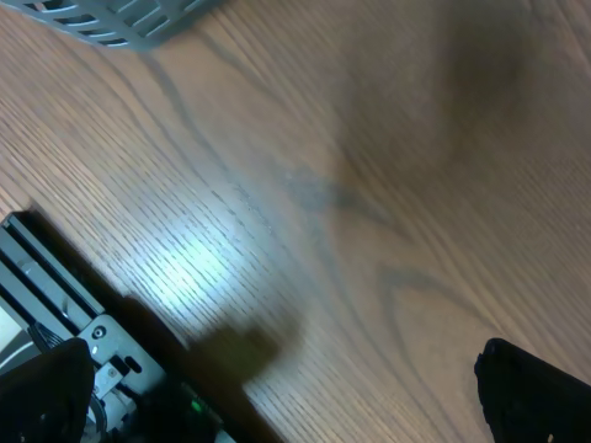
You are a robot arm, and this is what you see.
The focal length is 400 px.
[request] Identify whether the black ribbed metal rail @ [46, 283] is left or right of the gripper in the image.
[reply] left
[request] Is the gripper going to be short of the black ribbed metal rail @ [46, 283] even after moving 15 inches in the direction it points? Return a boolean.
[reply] false
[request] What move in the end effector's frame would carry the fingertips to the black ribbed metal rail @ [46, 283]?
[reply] left by 7.3 inches, down by 4.2 inches, forward by 7.3 inches
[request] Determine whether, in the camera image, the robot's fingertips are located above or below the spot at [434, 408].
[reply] above
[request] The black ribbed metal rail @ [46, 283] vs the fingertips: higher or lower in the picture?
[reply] higher
